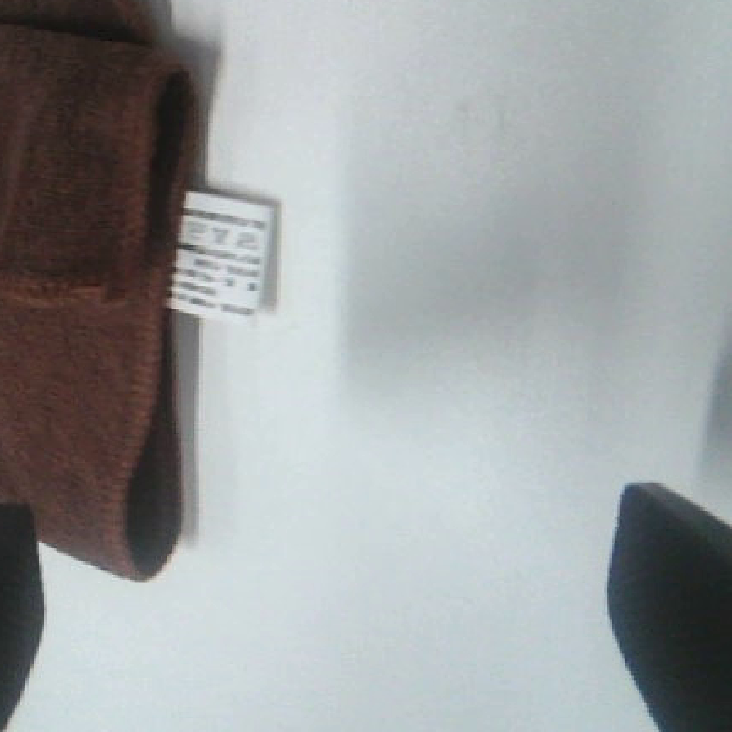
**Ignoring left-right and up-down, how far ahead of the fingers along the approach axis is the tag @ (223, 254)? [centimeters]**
7.5 cm.

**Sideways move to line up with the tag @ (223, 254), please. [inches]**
Left 0.7 in.

